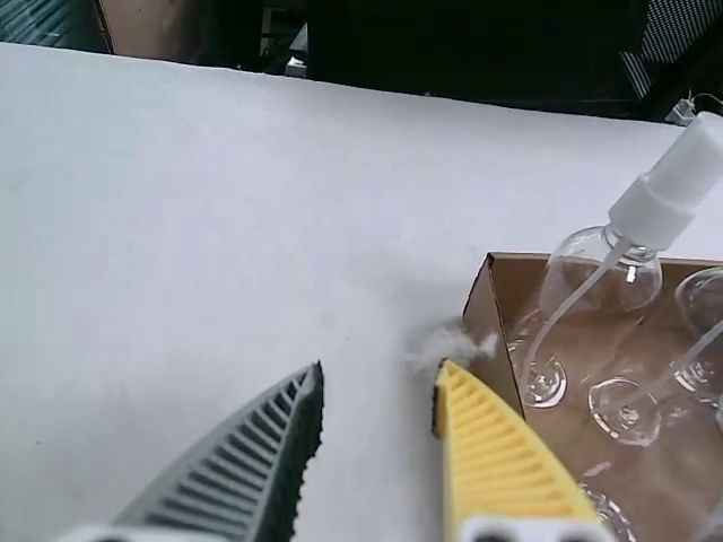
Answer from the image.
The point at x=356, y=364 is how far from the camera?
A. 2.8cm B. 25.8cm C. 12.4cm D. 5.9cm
B. 25.8cm
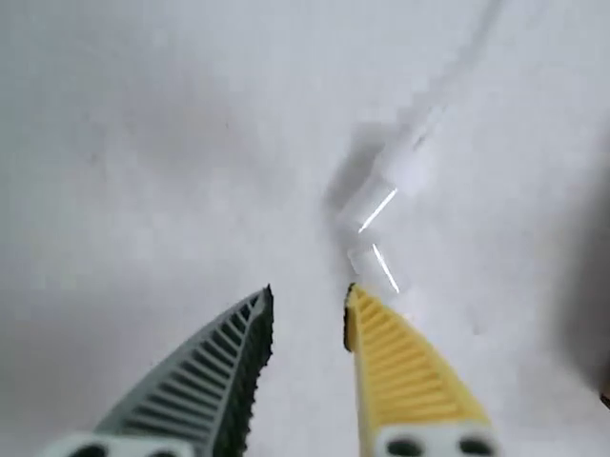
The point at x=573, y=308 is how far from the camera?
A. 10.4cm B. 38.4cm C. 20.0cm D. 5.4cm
C. 20.0cm
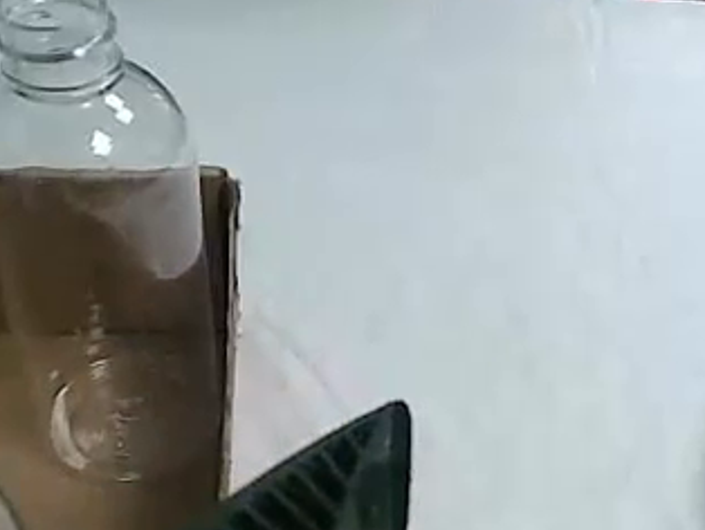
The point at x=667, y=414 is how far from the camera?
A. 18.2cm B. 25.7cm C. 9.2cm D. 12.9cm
B. 25.7cm
